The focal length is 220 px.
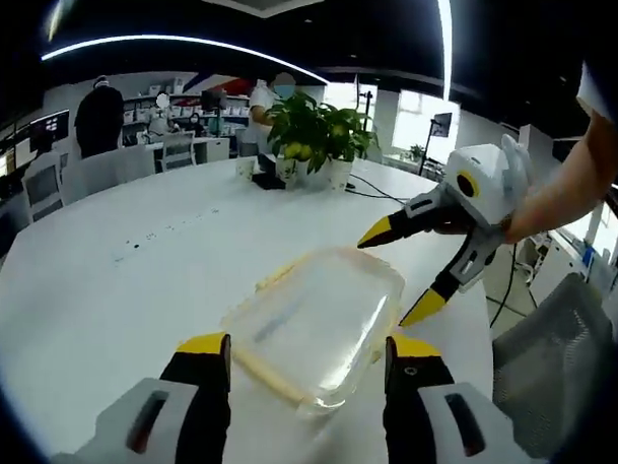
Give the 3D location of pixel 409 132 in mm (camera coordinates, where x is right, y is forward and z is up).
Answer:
(2782, 5045, 2784)

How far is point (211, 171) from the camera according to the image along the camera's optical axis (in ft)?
2.740

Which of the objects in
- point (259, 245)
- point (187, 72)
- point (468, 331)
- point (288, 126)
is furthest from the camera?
point (187, 72)

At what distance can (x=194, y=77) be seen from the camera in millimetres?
4265

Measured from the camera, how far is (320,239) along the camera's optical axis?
41.6 cm

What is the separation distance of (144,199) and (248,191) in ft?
1.091

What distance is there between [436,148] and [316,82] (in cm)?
425.9

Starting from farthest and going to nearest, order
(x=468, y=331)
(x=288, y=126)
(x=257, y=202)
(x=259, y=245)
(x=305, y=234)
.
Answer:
(x=288, y=126) > (x=257, y=202) > (x=305, y=234) > (x=259, y=245) > (x=468, y=331)

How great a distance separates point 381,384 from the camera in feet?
0.542

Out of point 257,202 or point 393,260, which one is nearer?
point 393,260

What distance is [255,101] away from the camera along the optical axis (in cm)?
133.1

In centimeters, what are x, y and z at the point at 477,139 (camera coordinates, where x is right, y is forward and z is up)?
(462.7, 413.6, 259.1)

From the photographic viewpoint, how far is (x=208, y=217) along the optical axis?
44.0cm

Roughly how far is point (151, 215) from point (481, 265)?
0.605 m

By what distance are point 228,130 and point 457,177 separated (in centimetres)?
621.5

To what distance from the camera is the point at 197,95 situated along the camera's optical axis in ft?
15.196

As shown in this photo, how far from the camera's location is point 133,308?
19.4 centimetres

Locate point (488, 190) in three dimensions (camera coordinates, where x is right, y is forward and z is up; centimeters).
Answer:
(14.1, 12.2, 3.4)

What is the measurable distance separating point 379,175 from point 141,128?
17.368 ft

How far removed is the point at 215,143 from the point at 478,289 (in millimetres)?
3445

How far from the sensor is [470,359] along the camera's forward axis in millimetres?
179

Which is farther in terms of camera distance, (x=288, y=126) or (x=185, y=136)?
(x=185, y=136)

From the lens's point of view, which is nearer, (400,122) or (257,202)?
(257,202)
